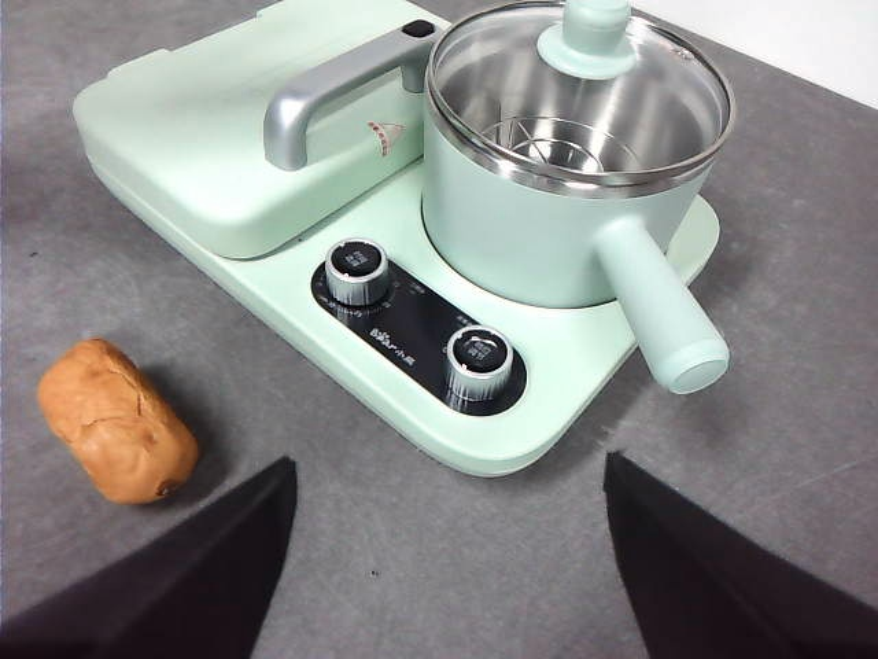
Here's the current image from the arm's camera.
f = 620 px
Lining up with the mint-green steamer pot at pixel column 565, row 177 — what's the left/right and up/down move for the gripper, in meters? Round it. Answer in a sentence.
Along its own axes, the gripper should go toward the mint-green steamer pot at pixel column 565, row 177 by 0.05m right and 0.03m up.
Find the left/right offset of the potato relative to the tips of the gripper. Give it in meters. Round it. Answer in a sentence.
The side-to-side move that centers the gripper on the potato is 0.16m left.
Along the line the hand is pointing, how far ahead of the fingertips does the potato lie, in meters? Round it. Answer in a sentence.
The gripper's remaining advance to be level with the potato is 0.16m.
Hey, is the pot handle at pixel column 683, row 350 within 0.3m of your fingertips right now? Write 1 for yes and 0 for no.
1
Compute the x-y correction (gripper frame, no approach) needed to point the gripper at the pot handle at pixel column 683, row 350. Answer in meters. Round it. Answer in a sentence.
The in-plane displacement from the gripper axis to the pot handle at pixel column 683, row 350 amounts to 0.09m right and 0.03m down.
